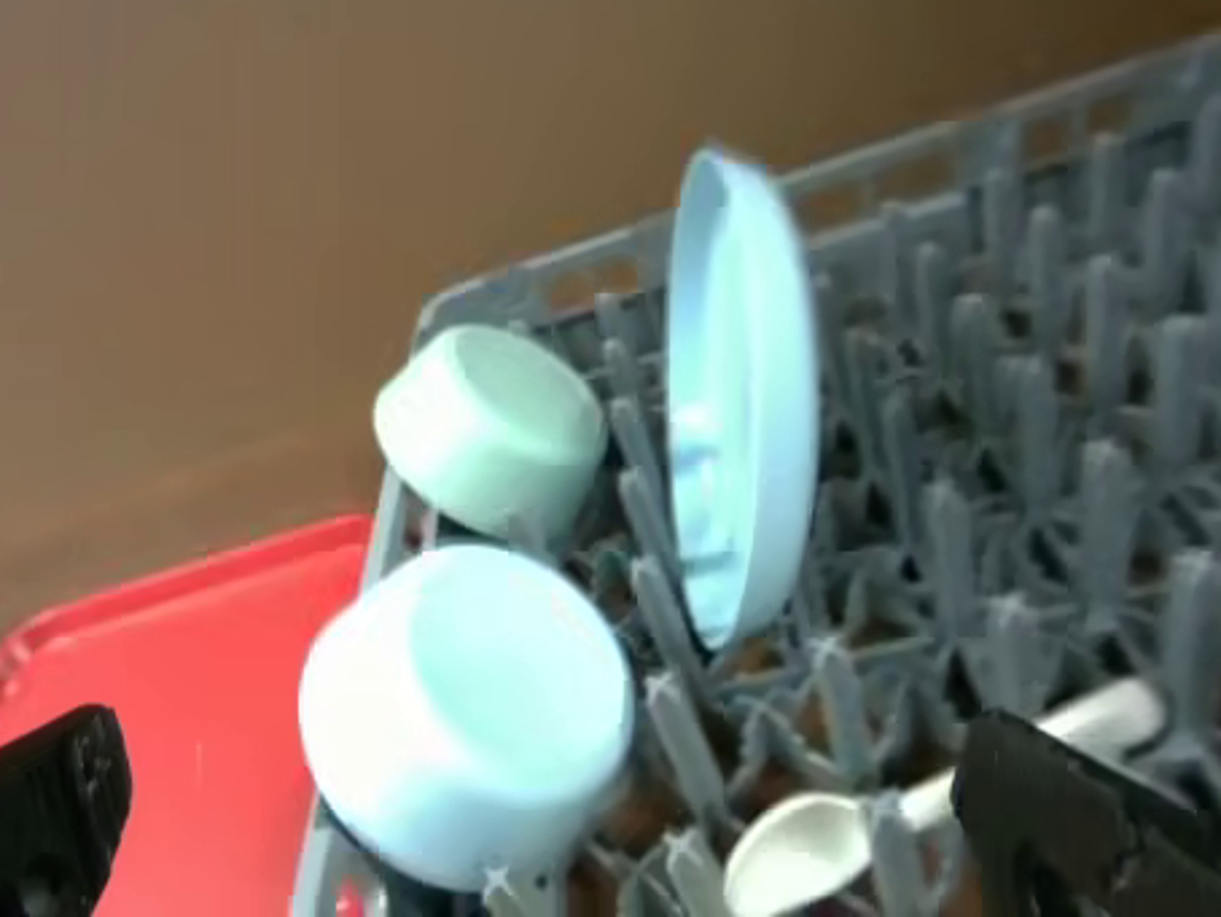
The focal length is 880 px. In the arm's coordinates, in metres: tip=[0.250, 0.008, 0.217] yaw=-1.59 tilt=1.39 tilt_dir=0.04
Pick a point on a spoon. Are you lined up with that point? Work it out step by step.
Spoon: pixel (816, 851)
Spot straight below the gripper: below the image
Error right in the image: about 0.021 m
Error up in the image: about 0.083 m
Image right, in the arm's axes = (cos(yaw), sin(yaw)) = (cos(-1.59), sin(-1.59)) = (-0.019, -1.000)
Image up, in the arm's axes = (-sin(yaw), cos(yaw)) = (1.000, -0.019)
Move = error right * image right + error up * image up = 0.021 * (-0.019, -1.000) + 0.083 * (1.000, -0.019) = (0.083, -0.023) m
Goal = tip + move = (0.250, 0.008) + (0.083, -0.023) = (0.333, -0.015) m
Length of the move = sqrt(0.083^2 + (-0.023)^2) = 0.086 m
Lined up (within 0.02 m)? 0.086 >= 0.02, so no
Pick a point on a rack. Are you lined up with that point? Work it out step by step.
Rack: pixel (1090, 461)
Spot straight below the gripper: below the image
Error right in the image: about 0.143 m
Error up in the image: about 0.177 m
Image right, in the arm's axes = (cos(yaw), sin(yaw)) = (cos(-1.59), sin(-1.59)) = (-0.019, -1.000)
Image up, in the arm's axes = (-sin(yaw), cos(yaw)) = (1.000, -0.019)
Move = error right * image right + error up * image up = 0.143 * (-0.019, -1.000) + 0.177 * (1.000, -0.019) = (0.174, -0.146) m
Goal = tip + move = (0.250, 0.008) + (0.174, -0.146) = (0.424, -0.138) m
Length of the move = sqrt(0.174^2 + (-0.146)^2) = 0.227 m
Lined up (within 0.02 m)? 0.227 >= 0.02, so no
